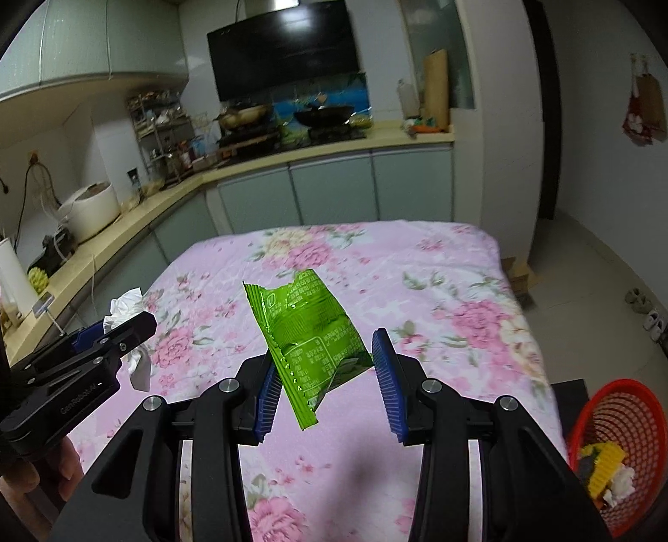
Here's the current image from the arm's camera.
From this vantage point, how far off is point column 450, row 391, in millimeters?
73 mm

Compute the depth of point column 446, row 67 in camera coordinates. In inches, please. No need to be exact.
31 in

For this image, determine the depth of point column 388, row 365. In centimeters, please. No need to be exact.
9 cm

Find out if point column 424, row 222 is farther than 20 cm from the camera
Yes

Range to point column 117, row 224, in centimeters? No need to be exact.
76 cm

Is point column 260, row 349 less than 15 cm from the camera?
No

